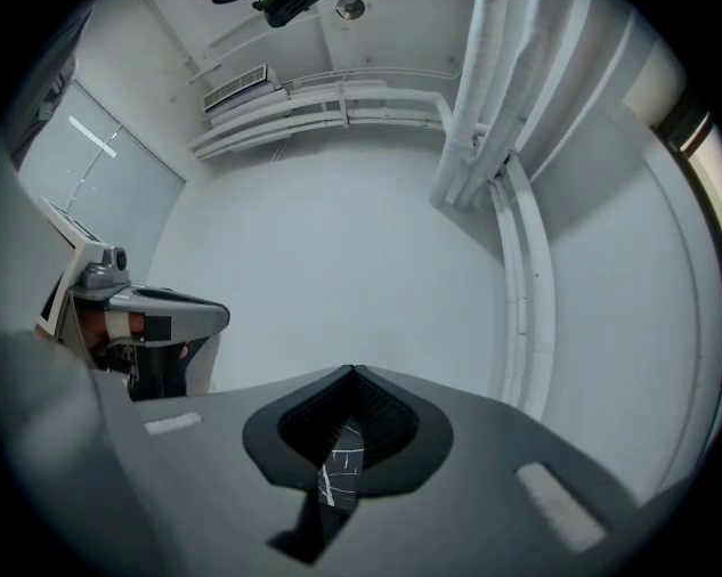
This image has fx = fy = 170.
**What's the distance between the surface at (413, 238) and the surface at (268, 291) in cm? Number only.**
107.4

**what's the real distance the surface at (347, 221) to the surface at (277, 152)
Measure in cm. Number only.**
139.7

**The surface at (254, 175) or the surface at (268, 291), farther from camera?**
surface at (254, 175)

**Give me the depth of the surface at (347, 221). Measure in cm. Number only.**
119.5

**How much distance lies between the surface at (496, 342) and the surface at (316, 241), point to point in cm? Number only.**
138.8

